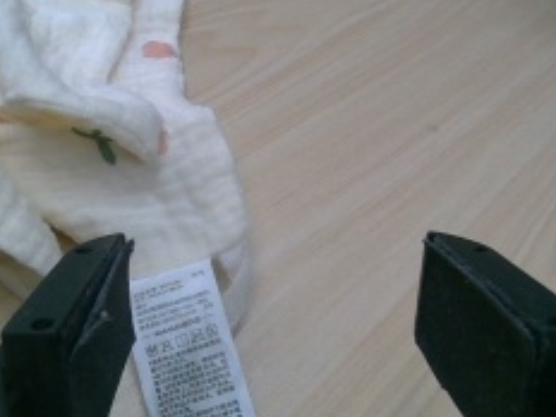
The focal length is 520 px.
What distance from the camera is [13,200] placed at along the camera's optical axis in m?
0.14

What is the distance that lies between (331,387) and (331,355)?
10 millimetres

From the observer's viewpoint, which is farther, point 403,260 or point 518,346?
point 403,260

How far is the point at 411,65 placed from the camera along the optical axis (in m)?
0.29

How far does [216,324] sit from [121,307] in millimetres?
78

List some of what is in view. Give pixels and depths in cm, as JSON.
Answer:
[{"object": "white label", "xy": [202, 387], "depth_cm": 15.1}]

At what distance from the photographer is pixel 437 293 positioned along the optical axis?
0.10 m

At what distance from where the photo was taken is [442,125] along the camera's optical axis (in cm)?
26.3

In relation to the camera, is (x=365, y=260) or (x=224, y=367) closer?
(x=224, y=367)

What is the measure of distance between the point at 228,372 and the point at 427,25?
0.25 meters

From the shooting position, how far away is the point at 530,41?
1.123 feet

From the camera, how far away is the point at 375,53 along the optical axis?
0.29 metres

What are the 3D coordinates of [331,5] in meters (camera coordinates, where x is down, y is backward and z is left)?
(-0.114, -0.305, -0.029)

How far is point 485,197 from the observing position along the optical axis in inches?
9.42

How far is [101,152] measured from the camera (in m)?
0.16

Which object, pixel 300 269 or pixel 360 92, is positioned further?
pixel 360 92

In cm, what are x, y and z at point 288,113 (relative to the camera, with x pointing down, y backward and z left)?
(-4.2, -23.7, -0.4)
